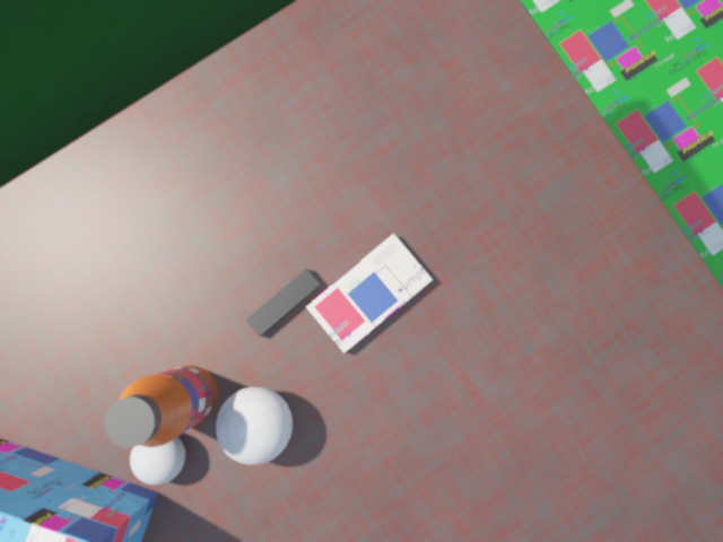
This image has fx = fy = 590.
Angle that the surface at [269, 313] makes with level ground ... 0°
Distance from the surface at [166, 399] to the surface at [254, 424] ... 7.0 cm
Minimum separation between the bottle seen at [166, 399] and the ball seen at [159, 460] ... 0.5 cm
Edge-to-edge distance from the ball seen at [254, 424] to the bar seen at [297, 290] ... 4.0 cm
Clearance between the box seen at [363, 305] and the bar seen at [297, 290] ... 0.6 cm
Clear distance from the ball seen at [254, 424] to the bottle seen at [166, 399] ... 1.0 cm
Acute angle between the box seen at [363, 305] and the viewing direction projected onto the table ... 49°
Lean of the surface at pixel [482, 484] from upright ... 90°
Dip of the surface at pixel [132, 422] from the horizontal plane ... 0°
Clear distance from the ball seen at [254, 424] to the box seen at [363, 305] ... 5.9 cm
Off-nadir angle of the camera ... 4°
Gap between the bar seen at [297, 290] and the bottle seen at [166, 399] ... 5.1 cm
